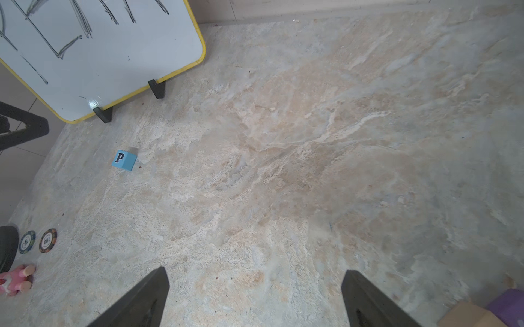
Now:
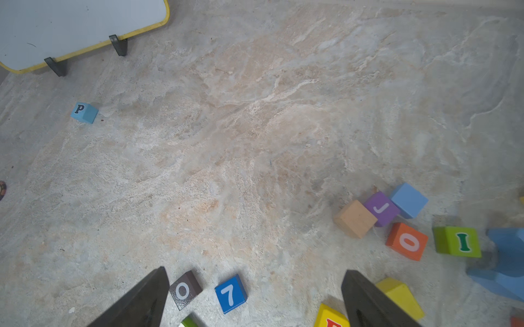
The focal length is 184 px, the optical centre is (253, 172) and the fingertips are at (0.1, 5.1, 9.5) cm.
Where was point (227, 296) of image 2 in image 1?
out of view
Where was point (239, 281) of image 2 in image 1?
out of view
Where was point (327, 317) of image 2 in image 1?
out of view
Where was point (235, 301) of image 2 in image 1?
out of view
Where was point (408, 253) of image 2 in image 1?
out of view
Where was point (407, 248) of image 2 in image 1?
out of view
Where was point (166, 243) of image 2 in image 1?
[202, 323]
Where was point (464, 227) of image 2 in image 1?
out of view
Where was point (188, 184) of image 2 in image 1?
[227, 248]
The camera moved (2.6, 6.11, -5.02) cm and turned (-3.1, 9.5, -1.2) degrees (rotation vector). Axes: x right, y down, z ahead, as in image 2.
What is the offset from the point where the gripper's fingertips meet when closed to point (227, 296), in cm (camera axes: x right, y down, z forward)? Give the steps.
In image 1: out of view, so can't triangulate
Estimated depth ≈ 22.4 cm
Right of the camera ≈ -3.1 cm
Down from the camera ≈ 14.0 cm
Offset = (right, down, depth) - fingertips = (-3.1, 14.0, 22.4) - (0.1, 5.1, 9.5) = (-3.2, 8.9, 12.9) cm
Between the fingers? no
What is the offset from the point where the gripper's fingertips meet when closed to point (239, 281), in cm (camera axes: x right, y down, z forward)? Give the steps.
In image 1: out of view, so can't triangulate
Estimated depth ≈ 23.3 cm
Right of the camera ≈ -1.8 cm
Down from the camera ≈ 12.8 cm
Offset = (right, down, depth) - fingertips = (-1.8, 12.8, 23.3) - (0.1, 5.1, 9.5) = (-1.9, 7.7, 13.8) cm
Between the fingers? no
